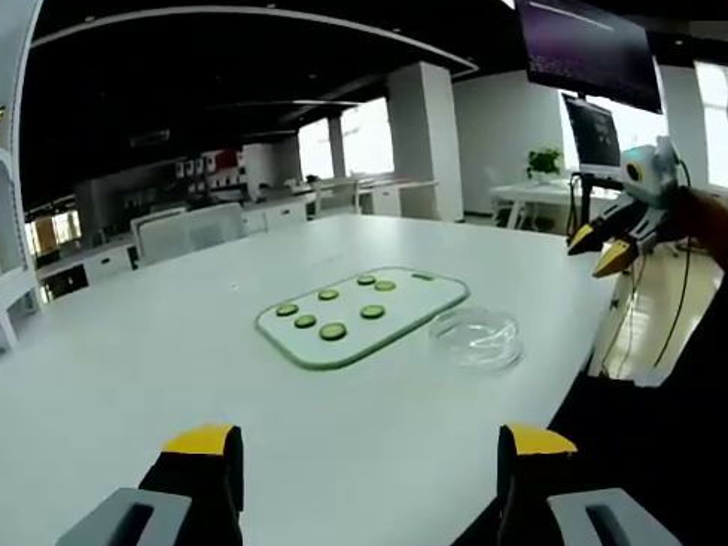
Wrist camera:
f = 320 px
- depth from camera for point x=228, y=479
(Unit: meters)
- 0.073 m
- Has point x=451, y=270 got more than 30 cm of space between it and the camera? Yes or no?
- Yes
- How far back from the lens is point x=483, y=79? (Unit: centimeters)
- 426.6 cm
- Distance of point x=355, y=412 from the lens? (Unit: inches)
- 9.9 in
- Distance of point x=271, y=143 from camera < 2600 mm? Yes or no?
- No
